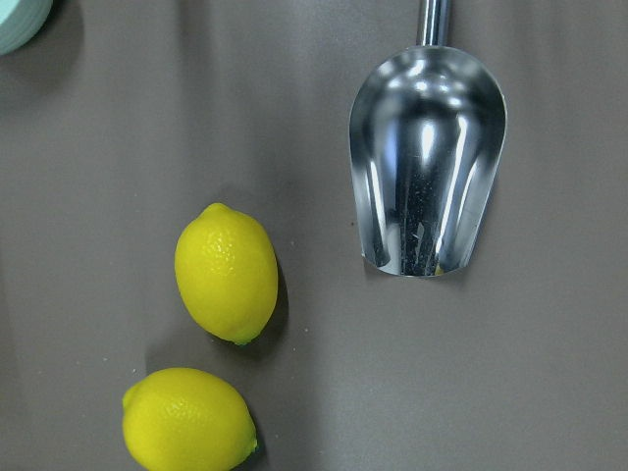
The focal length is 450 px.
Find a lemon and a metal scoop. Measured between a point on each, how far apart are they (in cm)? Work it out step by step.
Lemon: at (226, 262), depth: about 27.4 cm
Metal scoop: at (428, 120), depth: about 28.3 cm
Gap across the image: about 15.2 cm
Depth gap = 28.3 - 27.4 = 0.9 cm
Total distance = sqrt(gap across the image^2 + depth gap^2) = sqrt(15.2^2 + 0.9^2) = 15.2 cm
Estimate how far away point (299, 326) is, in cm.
33.1
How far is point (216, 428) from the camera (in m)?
0.283
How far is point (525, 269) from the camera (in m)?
0.315
